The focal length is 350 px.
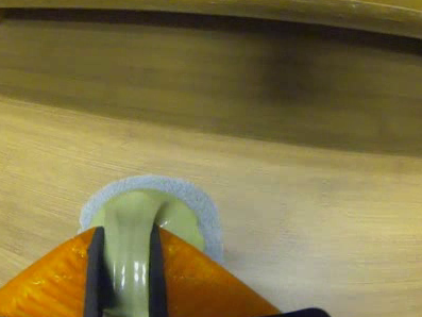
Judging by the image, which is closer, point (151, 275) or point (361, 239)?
point (151, 275)

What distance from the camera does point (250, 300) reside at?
0.324 ft

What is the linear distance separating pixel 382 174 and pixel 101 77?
0.207 metres

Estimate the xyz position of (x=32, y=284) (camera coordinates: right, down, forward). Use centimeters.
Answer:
(-5.3, 5.0, 9.5)

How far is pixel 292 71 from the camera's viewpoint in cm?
23.6

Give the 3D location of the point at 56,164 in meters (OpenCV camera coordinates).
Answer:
(-0.097, 0.007, 0.207)

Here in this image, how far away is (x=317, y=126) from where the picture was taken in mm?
216

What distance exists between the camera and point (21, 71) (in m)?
0.243

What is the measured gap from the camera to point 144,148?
21.2 centimetres

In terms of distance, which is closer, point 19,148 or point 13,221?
point 13,221

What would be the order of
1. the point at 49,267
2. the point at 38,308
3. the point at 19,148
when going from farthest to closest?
the point at 19,148 > the point at 49,267 > the point at 38,308

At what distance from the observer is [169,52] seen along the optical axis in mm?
246

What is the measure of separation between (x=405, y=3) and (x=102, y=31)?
9.11 inches

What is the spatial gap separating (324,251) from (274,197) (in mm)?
47

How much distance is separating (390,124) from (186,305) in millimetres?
189

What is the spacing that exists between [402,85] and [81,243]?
23.8 centimetres

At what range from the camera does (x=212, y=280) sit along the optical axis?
110 mm

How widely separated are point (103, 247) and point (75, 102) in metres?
0.141

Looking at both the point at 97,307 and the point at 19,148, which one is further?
the point at 19,148

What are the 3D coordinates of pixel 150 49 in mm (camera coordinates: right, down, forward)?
(-45, -94, 249)

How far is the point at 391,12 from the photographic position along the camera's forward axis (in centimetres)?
11.5

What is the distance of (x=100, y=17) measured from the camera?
0.268 m

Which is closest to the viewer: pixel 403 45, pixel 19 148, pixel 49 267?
pixel 49 267
